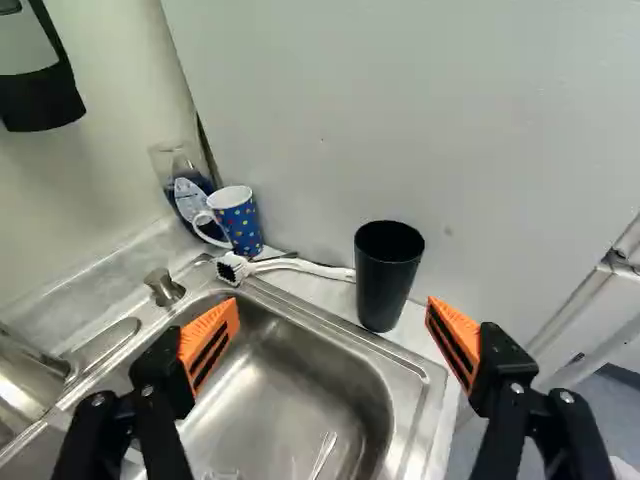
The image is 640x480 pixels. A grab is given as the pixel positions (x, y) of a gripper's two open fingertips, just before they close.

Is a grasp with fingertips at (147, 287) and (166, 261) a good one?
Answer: No

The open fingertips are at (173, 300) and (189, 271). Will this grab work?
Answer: No

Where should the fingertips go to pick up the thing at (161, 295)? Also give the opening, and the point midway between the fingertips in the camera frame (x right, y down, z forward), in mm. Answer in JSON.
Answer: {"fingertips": [[146, 296], [180, 277]], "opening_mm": 63, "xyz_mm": [-315, 71, 456]}

